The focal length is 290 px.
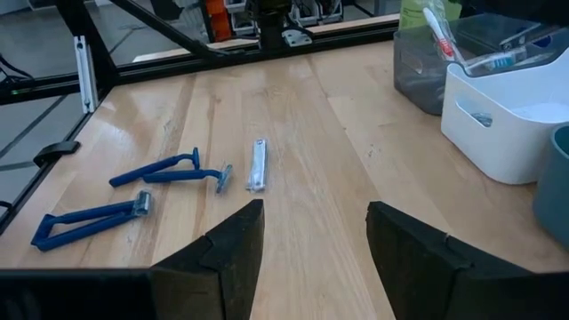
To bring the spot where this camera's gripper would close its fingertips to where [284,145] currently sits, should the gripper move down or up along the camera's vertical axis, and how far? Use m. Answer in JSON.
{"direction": "up", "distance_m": 0.041}

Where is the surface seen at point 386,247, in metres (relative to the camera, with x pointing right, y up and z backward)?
(0.031, -0.026, -0.089)

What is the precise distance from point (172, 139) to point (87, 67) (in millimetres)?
275

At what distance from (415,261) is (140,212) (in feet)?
0.988

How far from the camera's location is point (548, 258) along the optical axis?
233 mm

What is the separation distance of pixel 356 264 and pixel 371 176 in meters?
0.113

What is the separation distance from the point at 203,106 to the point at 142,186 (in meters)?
0.197

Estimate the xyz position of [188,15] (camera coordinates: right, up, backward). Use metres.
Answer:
(-0.781, 1.177, -2.307)

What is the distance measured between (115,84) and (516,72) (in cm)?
70.4

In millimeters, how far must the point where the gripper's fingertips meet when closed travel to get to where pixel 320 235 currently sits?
175

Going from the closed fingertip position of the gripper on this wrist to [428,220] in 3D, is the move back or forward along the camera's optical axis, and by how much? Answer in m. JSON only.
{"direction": "forward", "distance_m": 0.165}

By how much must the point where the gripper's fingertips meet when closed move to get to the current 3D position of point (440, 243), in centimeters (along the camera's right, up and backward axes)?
(2.7, -0.1, 3.9)

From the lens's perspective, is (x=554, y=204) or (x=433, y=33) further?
(x=433, y=33)

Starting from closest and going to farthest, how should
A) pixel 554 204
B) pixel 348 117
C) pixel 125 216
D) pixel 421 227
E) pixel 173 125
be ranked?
pixel 421 227 < pixel 554 204 < pixel 125 216 < pixel 348 117 < pixel 173 125

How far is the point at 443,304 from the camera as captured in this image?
0.062 m

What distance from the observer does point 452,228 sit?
265 millimetres

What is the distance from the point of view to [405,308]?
7.8 centimetres

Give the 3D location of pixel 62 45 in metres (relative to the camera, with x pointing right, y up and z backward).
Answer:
(-2.497, 1.300, -3.201)

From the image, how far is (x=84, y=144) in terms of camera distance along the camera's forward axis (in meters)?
0.451

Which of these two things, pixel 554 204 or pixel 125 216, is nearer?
pixel 554 204

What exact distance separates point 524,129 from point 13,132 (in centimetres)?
311.2

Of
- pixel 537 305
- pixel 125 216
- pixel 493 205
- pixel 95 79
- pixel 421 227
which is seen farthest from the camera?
pixel 95 79

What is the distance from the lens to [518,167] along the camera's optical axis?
0.275 meters

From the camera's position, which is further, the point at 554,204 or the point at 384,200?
the point at 384,200

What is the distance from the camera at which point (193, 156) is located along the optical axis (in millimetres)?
375

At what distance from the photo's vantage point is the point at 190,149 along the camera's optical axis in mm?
407

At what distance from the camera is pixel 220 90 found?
54.3 cm
